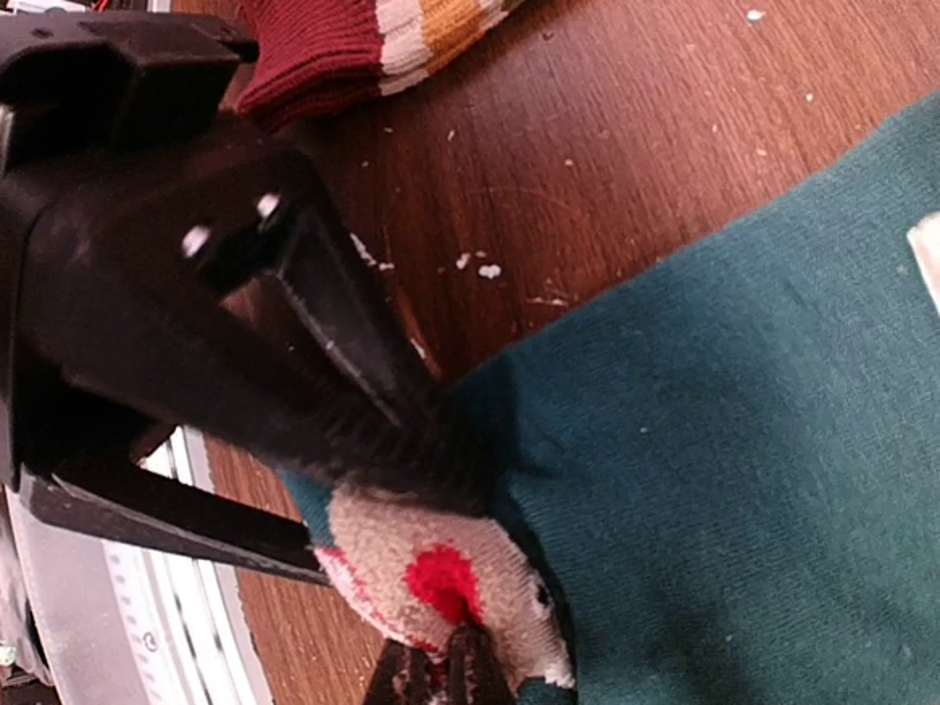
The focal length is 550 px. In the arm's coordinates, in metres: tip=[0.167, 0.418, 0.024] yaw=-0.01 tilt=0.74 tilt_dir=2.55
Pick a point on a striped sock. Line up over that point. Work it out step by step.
Striped sock: at (347, 39)
Where the gripper would land: (475, 627)
Offset right in the picture ~ -0.026 m
Offset up in the picture ~ 0.127 m
Picture right, in the arm's axes = (cos(yaw), sin(yaw)) = (cos(-0.01), sin(-0.01)) = (1.000, -0.010)
Picture up, in the arm's axes = (-sin(yaw), cos(yaw)) = (0.010, 1.000)
Move = offset right * picture right + offset up * picture up = -0.026 * (1.000, -0.010) + 0.127 * (0.010, 1.000) = (-0.025, 0.127) m
Target = tip + move = (0.167, 0.418) + (-0.025, 0.127) = (0.142, 0.545) m
Length of the move = sqrt((-0.025)**2 + 0.127**2) = 0.129 m
Lined up already (within 0.02 m)? 0.129 >= 0.02, so no
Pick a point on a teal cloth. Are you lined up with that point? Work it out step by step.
Teal cloth: at (716, 438)
Where the gripper would land: (475, 627)
Offset right in the picture ~ 0.044 m
Offset up in the picture ~ 0.041 m
Picture right, in the arm's axes = (cos(yaw), sin(yaw)) = (cos(-0.01), sin(-0.01)) = (1.000, -0.010)
Picture up, in the arm's axes = (-sin(yaw), cos(yaw)) = (0.010, 1.000)
Move = offset right * picture right + offset up * picture up = 0.044 * (1.000, -0.010) + 0.041 * (0.010, 1.000) = (0.044, 0.041) m
Target = tip + move = (0.167, 0.418) + (0.044, 0.041) = (0.211, 0.459) m
Length of the move = sqrt(0.044**2 + 0.041**2) = 0.060 m
Lined up (within 0.02 m)? 0.060 >= 0.02, so no
